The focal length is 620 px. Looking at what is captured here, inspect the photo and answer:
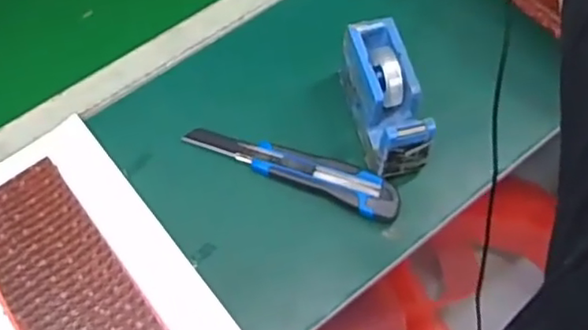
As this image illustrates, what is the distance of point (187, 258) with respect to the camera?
551 mm

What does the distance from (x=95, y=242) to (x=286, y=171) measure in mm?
183

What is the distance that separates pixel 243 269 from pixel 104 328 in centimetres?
12.8

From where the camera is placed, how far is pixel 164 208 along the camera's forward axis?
57.0cm

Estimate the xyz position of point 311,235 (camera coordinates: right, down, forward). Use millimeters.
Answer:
(16, 64, 559)

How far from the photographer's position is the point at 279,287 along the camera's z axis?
1.785ft

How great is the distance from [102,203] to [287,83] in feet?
0.752

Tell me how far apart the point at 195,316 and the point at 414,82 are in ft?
0.921

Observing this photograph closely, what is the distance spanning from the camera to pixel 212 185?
583mm

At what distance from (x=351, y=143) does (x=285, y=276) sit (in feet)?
0.482

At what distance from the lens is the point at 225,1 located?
0.683m

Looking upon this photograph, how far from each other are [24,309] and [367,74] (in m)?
0.358

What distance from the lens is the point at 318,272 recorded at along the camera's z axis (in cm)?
54.7

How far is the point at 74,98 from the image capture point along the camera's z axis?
24.48 inches

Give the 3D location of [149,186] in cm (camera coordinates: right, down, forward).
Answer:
(-13.7, 2.0, 58.1)

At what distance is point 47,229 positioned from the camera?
54.0 cm

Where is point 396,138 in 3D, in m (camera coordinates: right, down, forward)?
(0.088, -0.023, 0.535)

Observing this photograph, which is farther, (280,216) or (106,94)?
(106,94)

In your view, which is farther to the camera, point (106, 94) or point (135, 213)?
point (106, 94)

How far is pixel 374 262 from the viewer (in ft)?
1.812
